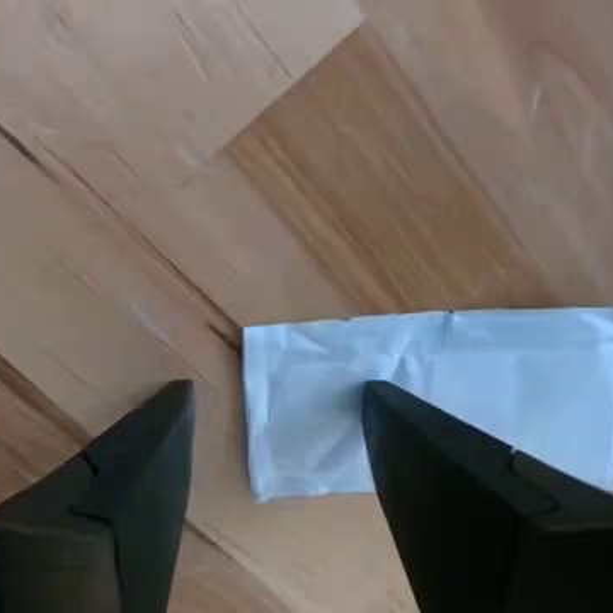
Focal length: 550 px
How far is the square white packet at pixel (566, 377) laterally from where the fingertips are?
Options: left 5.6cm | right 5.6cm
right 5.6cm
